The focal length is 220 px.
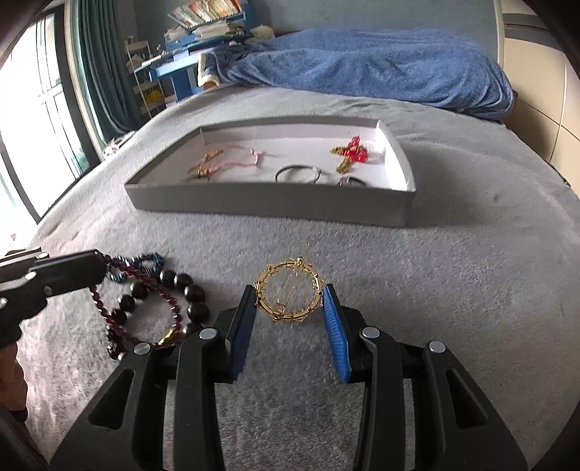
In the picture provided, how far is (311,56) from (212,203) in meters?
0.900

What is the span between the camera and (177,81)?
1.361m

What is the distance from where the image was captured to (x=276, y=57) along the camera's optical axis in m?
0.728

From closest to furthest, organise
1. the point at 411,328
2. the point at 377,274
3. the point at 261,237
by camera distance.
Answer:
the point at 411,328
the point at 377,274
the point at 261,237

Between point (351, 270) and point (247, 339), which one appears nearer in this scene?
point (247, 339)

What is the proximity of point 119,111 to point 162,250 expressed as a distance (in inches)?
80.49

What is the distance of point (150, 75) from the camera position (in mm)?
1084

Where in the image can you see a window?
[33, 120]

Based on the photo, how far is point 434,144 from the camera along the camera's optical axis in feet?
0.995

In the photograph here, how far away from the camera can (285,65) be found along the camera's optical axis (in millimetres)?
728

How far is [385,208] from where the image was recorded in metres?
0.157

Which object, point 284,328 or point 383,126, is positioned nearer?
point 284,328

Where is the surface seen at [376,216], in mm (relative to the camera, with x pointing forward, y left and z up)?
(164, -69, 17)

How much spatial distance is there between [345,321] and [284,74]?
3.170 feet

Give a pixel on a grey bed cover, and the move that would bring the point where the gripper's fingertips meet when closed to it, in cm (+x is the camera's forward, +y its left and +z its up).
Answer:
(452,289), offset (-0.7, -11.5, 0.0)

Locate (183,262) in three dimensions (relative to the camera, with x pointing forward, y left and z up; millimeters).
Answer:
(165, 83, -20)

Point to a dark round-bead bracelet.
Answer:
[190,288]

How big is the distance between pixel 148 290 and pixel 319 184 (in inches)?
6.02

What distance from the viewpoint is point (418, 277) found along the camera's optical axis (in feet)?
0.441

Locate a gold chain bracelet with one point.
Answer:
(288, 294)

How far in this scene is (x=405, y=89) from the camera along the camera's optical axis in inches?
23.38
